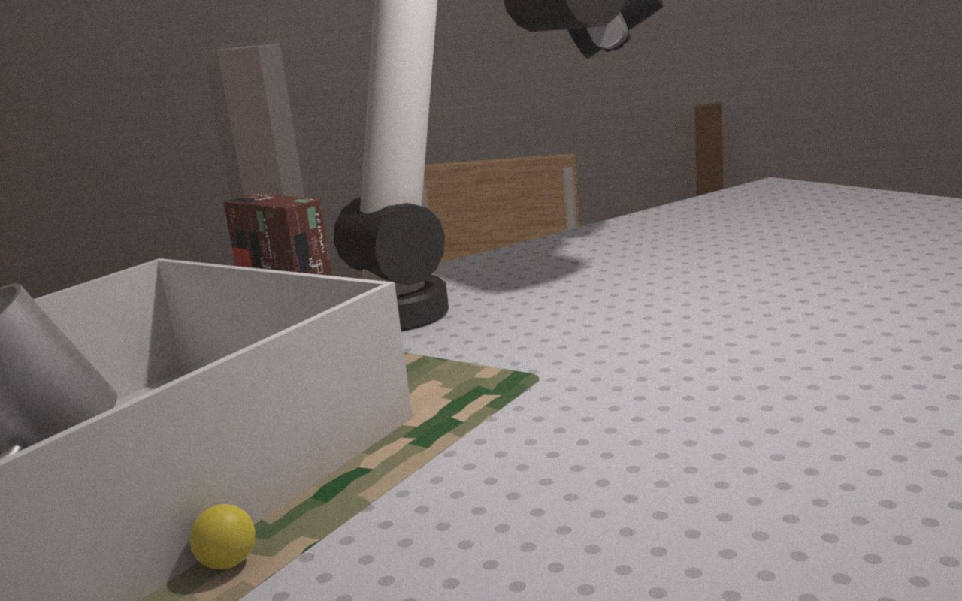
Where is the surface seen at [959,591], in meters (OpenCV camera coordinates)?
(0.255, 0.155, 0.474)

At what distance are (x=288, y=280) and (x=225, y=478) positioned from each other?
23.1 centimetres

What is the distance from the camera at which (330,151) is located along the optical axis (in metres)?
3.871

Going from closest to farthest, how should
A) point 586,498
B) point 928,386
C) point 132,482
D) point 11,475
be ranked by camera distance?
point 11,475, point 132,482, point 586,498, point 928,386

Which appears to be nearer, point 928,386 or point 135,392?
point 928,386

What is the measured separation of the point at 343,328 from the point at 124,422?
0.620 ft

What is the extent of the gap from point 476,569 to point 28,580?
24.8cm

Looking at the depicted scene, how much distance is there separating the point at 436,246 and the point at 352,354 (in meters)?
0.313

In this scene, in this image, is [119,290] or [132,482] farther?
[119,290]

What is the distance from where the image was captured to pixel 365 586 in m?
0.530

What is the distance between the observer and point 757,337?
84.5cm

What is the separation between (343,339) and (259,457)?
110 millimetres

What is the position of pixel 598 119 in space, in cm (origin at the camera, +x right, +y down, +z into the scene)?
(48.2, -74.1, 363.5)

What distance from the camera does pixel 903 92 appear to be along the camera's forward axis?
3409mm

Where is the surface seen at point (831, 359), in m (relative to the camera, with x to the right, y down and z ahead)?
(0.308, 0.052, 0.780)

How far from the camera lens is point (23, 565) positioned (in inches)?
18.68

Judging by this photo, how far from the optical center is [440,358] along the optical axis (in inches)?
34.41

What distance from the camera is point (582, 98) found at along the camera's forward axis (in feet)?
11.872

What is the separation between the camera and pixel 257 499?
0.610m

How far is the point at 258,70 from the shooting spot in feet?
10.179

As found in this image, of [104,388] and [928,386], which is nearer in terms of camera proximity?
[104,388]

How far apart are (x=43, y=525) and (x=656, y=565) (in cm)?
34.5

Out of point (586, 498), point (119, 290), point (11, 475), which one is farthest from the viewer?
point (119, 290)
